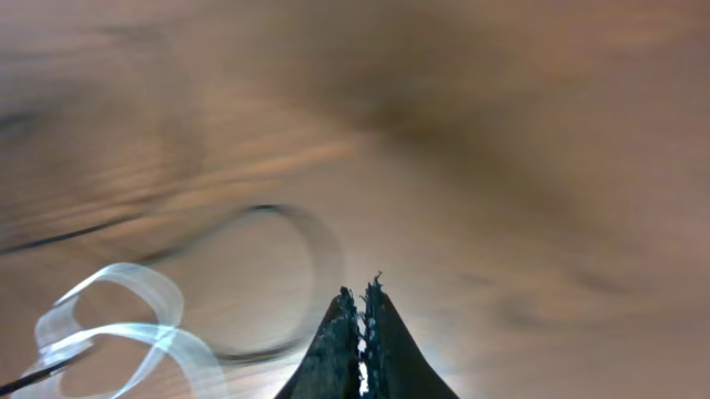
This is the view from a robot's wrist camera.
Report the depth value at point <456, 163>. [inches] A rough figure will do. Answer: 14in
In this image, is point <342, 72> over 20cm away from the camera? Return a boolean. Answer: true
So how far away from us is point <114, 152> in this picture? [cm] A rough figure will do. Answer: 37cm
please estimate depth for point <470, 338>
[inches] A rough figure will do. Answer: 13in
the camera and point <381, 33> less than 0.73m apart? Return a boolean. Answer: true
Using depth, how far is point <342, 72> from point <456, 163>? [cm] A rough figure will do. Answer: 15cm
